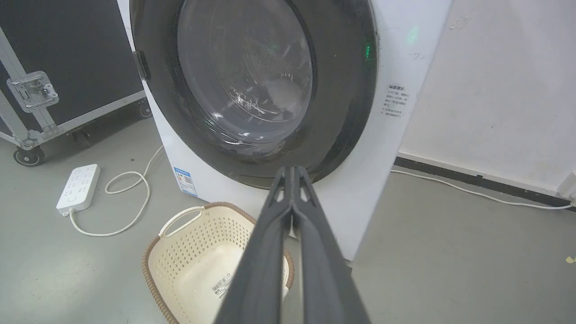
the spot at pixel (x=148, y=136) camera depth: 113.3 cm
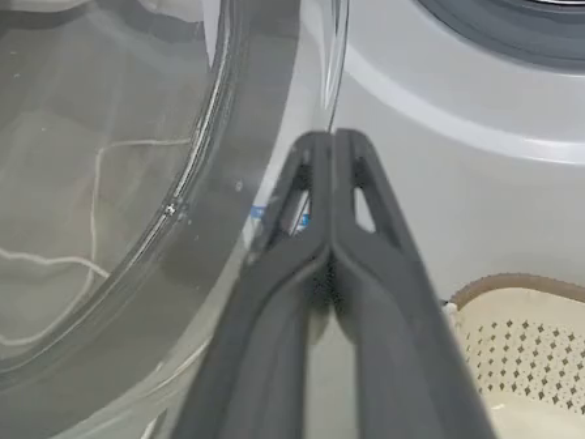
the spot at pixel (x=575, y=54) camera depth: 45.7 cm
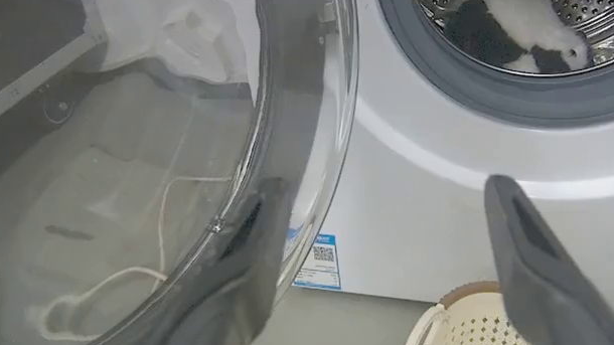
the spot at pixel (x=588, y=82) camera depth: 44.9 cm
